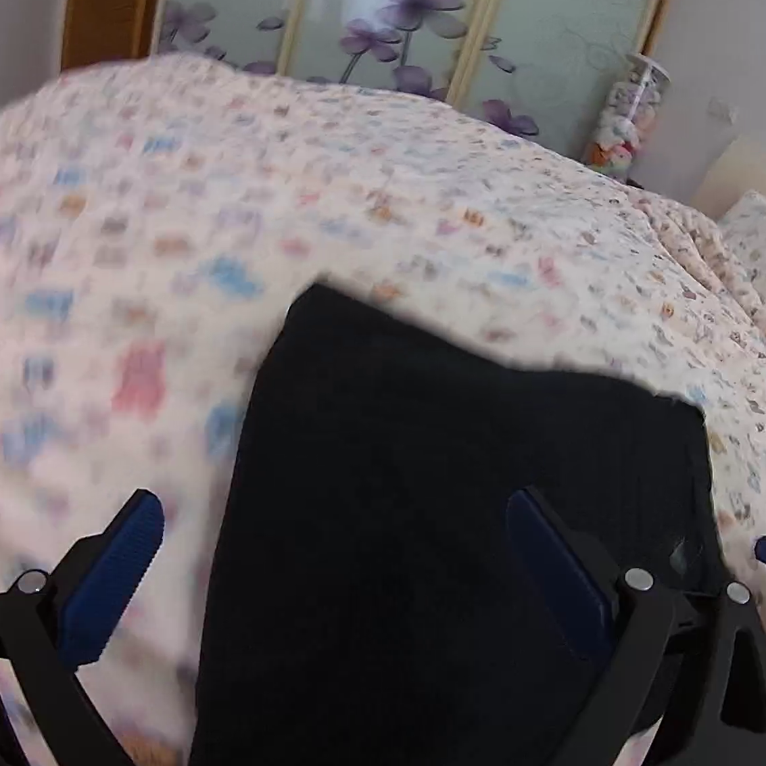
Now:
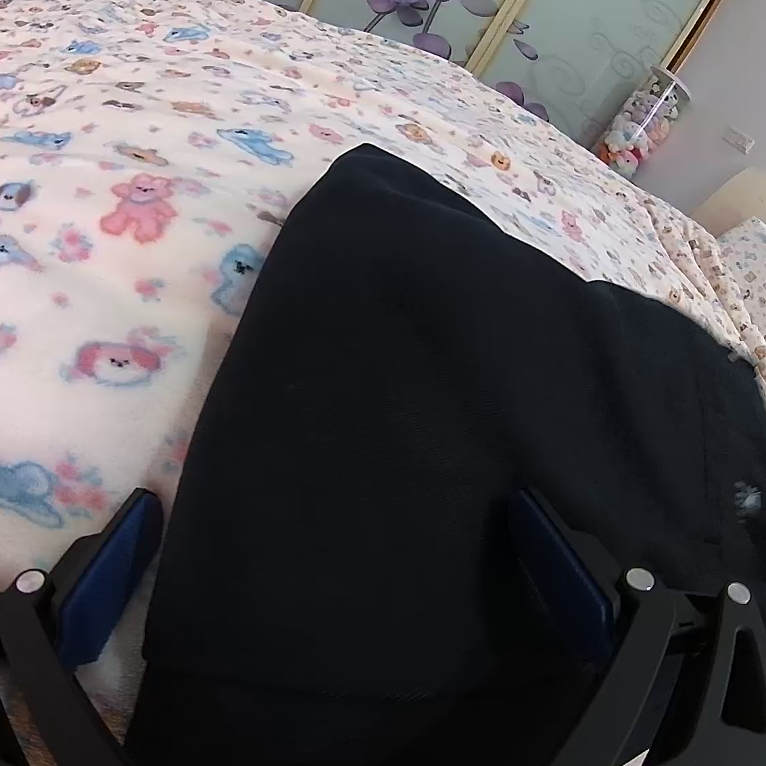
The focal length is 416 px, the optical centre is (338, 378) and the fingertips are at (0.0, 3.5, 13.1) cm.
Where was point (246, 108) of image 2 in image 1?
[221, 234]
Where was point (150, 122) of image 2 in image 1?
[137, 271]
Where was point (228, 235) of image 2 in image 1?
[211, 397]
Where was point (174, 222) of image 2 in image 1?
[167, 394]
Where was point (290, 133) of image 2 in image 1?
[261, 256]
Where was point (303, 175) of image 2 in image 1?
[273, 309]
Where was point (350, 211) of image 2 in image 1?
[307, 358]
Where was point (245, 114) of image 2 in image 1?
[220, 242]
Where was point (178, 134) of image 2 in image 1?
[162, 282]
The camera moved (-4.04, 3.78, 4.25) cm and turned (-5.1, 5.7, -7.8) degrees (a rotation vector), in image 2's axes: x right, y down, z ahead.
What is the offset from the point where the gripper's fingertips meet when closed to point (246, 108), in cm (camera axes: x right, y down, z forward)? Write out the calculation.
Match in image 1: (221, 234)
Lens distortion: too large to triangulate
Depth ~ 25.1 cm
Right of the camera ~ -6.7 cm
Down from the camera ~ -19.7 cm
Offset = (right, down, depth) - fingertips = (-6.7, -19.7, 25.1) - (0.0, 3.5, 13.1) = (-6.7, -23.2, 12.0) cm
Between the fingers? no
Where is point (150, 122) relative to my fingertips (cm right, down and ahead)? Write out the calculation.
Match in image 1: (137, 271)
Lens distortion: too large to triangulate
Depth ~ 19.6 cm
Right of the camera ~ -11.3 cm
Down from the camera ~ -15.4 cm
Offset = (right, down, depth) - fingertips = (-11.3, -15.4, 19.6) - (0.0, 3.5, 13.1) = (-11.3, -18.9, 6.5) cm
Between the fingers? no
